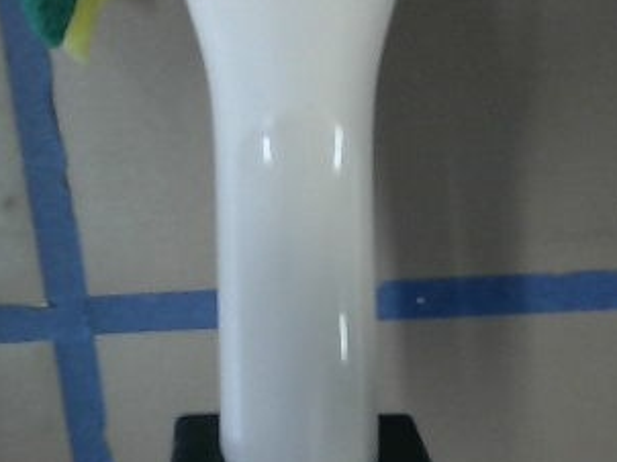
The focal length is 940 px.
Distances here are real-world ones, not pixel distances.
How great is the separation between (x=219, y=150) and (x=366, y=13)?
3.0cm

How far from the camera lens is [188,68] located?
193 mm

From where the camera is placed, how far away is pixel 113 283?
214 mm

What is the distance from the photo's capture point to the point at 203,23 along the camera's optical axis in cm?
13.7

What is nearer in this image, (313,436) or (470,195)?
(313,436)

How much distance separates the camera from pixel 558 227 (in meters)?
0.209

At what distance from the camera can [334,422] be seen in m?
0.142

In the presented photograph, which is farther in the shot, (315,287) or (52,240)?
(52,240)

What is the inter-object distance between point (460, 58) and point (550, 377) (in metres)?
0.078

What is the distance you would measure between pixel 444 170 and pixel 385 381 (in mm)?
53

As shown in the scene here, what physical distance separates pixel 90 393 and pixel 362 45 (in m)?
0.125

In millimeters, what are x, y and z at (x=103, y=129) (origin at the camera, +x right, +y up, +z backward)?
(-44, 21, -199)

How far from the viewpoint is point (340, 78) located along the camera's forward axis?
0.136m

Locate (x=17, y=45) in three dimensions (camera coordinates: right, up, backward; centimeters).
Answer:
(-6.1, 3.8, -19.1)

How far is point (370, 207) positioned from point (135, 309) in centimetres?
8.9

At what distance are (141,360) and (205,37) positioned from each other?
0.346 feet

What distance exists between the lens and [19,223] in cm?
20.7

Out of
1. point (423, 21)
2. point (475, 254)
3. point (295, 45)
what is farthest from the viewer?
point (475, 254)

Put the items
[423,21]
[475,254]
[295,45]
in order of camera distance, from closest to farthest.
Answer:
1. [295,45]
2. [423,21]
3. [475,254]

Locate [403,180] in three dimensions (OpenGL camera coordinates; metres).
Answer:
(0.020, 0.011, -0.204)

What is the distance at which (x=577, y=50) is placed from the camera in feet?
0.631

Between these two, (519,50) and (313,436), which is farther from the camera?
(519,50)

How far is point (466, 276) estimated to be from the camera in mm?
213
